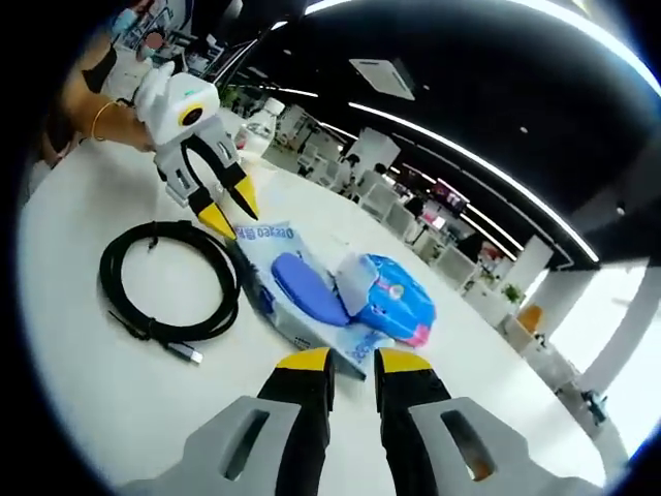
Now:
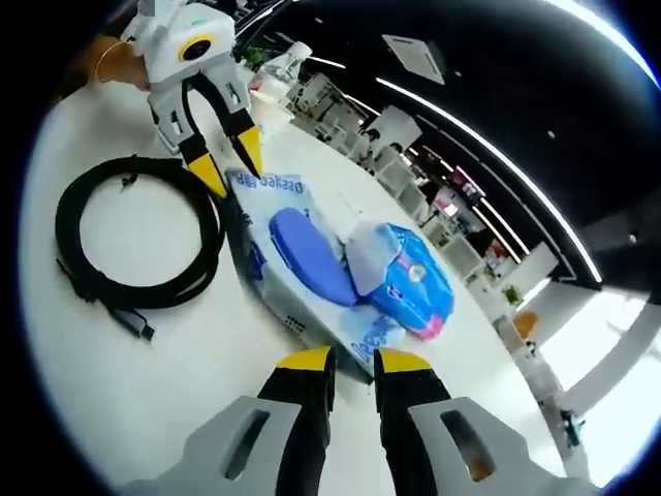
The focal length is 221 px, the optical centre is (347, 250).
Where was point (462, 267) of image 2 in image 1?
[458, 275]
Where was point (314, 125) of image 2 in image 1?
[295, 158]
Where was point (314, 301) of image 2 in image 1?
[315, 324]
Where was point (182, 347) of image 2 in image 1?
[222, 367]
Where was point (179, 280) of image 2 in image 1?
[212, 319]
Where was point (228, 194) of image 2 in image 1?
[235, 245]
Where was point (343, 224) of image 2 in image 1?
[332, 259]
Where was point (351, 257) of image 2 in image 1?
[341, 286]
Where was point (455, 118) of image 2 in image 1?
[430, 131]
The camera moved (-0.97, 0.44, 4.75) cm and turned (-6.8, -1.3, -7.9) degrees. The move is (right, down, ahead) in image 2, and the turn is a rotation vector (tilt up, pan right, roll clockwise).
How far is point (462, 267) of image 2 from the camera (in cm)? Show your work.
Same point in image 1: (458, 275)
Lens distortion: too large to triangulate
Depth ~ 190.8 cm
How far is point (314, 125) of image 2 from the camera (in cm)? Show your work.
Same point in image 1: (295, 158)
Lens distortion: too large to triangulate
Depth ~ 427.8 cm
